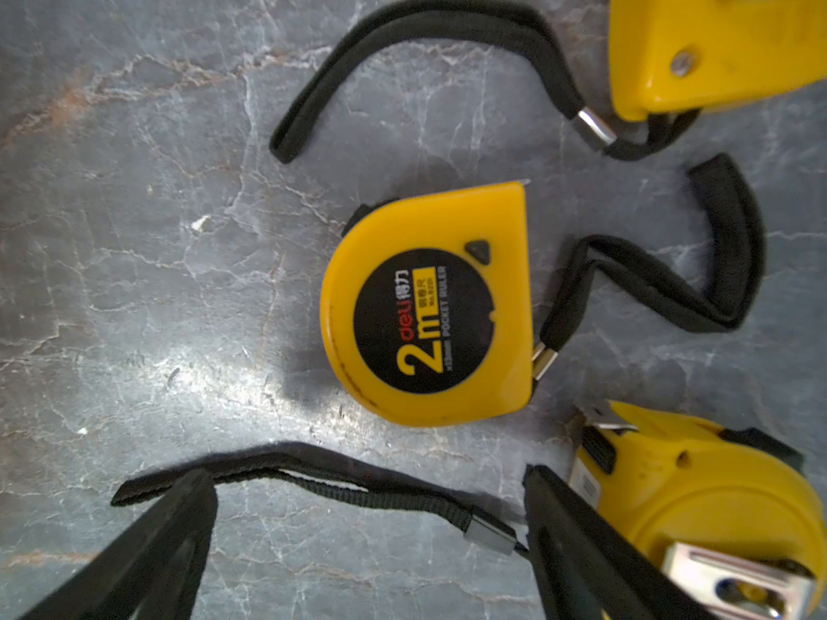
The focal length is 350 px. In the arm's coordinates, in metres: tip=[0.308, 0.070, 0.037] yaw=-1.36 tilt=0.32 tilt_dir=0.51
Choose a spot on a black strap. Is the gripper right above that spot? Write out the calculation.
Black strap: pixel (333, 483)
Going straight down, the gripper lands at: (376, 437)
Error right in the picture ≈ -0.015 m
Error up in the picture ≈ -0.018 m
Picture right, in the arm's axes = (cos(yaw), sin(yaw)) = (cos(-1.36), sin(-1.36)) = (0.209, -0.978)
Picture up, in the arm's axes = (-sin(yaw), cos(yaw)) = (0.978, 0.209)
Move = error right × picture right + error up × picture up = -0.015 × (0.209, -0.978) + (-0.018) × (0.978, 0.209) = (-0.021, 0.011) m
Target = tip + move = (0.308, 0.070) + (-0.021, 0.011) = (0.287, 0.081) m
Length of the move = √((-0.021)² + 0.011²) = 0.024 m
Lined up (within 0.02 m)? 0.024 ≥ 0.02, so no
